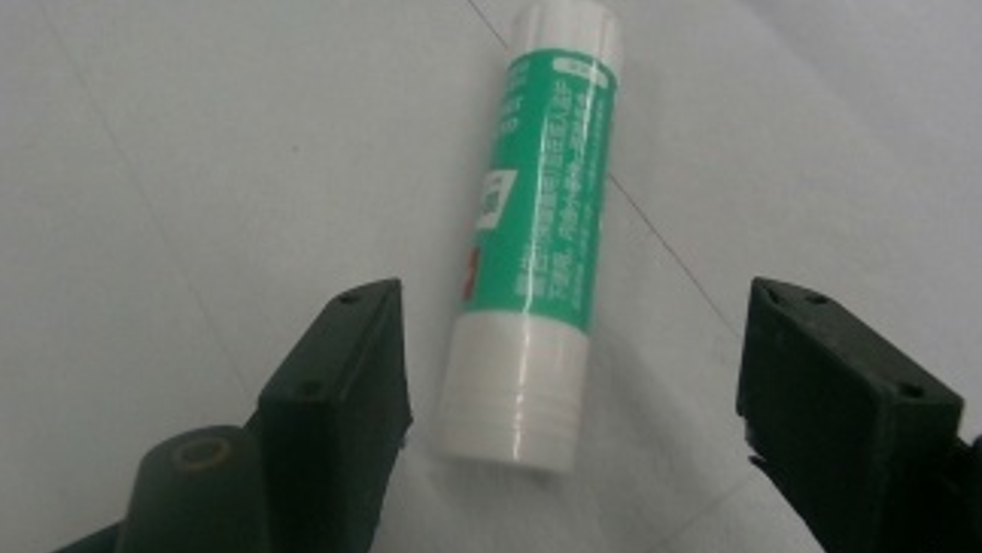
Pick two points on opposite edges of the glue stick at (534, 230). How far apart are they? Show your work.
Real span ≈ 2.3 cm
Endpoints: (475, 222), (596, 239)
Apparent span = sqrt((596 - 475)^2 + (239 - 222)^2) = 122 px
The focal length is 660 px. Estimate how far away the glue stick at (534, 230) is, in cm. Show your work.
Distance from the camera = focal length * real span / apparent span = 660 * 2.3 / 122 = 12.4 cm
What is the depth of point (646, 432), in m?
0.135
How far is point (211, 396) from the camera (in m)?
0.137
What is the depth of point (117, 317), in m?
0.142
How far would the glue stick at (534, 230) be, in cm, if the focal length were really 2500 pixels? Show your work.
Distance from the camera = focal length * real span / apparent span = 2500 * 2.3 / 122 = 47.1 cm
